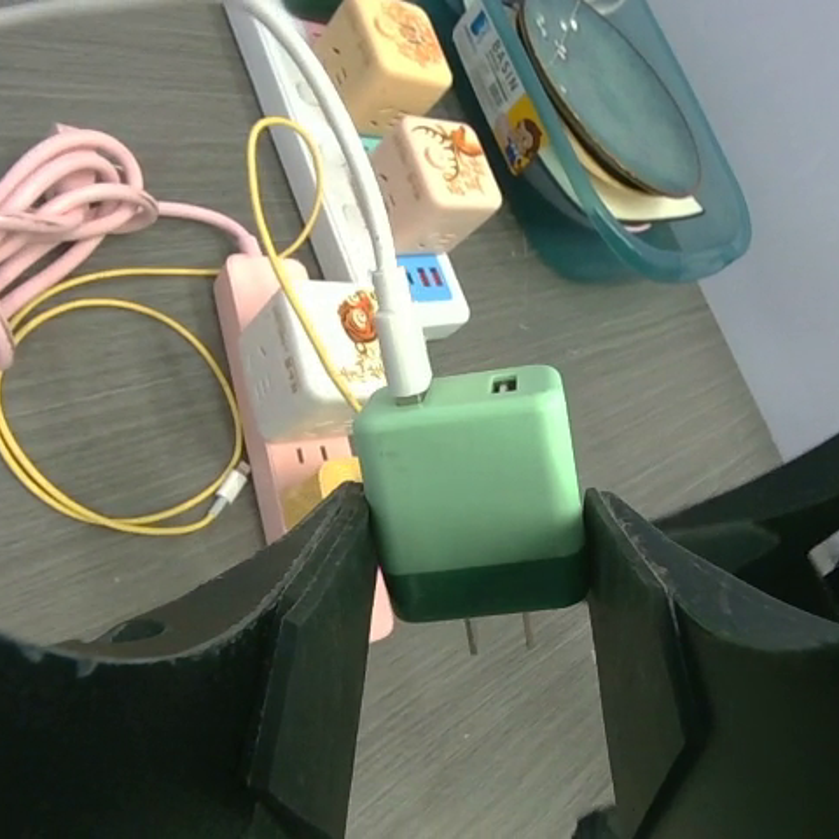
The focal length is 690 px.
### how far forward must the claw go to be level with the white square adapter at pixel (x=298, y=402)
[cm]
10.6 cm

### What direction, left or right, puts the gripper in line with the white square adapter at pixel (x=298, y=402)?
Left

